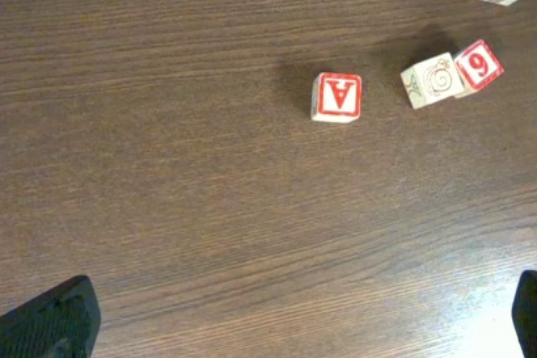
1. Relative to my fingertips, how far to the side is the red-edged block at x=338, y=87?
A) right by 2.1 centimetres B) left by 2.1 centimetres
A)
2. Given the gripper's current pointing direction, how far ahead of the fingertips is the red-edged block at x=338, y=87?
A) 10.6 centimetres B) 21.2 centimetres
B)
